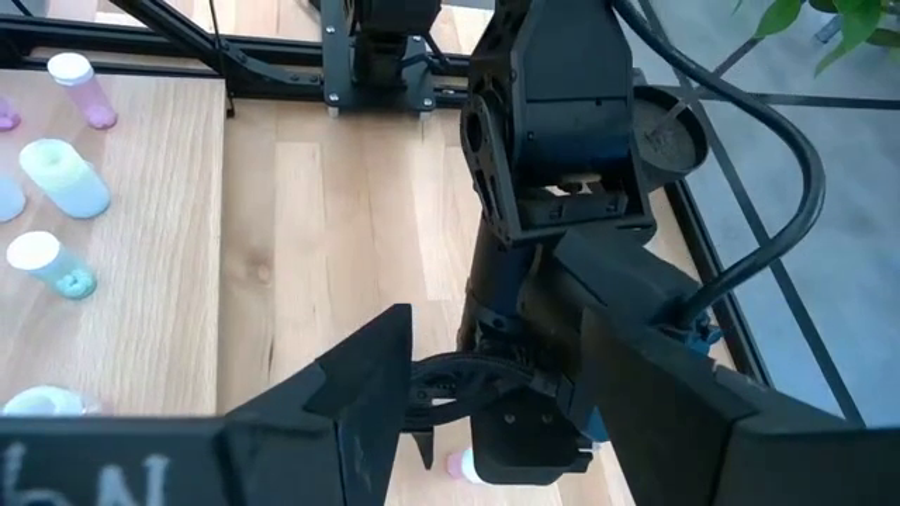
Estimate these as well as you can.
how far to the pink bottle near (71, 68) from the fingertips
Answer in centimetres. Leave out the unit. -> 42.3
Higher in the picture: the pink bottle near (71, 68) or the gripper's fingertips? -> the pink bottle near (71, 68)
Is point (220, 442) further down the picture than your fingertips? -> yes
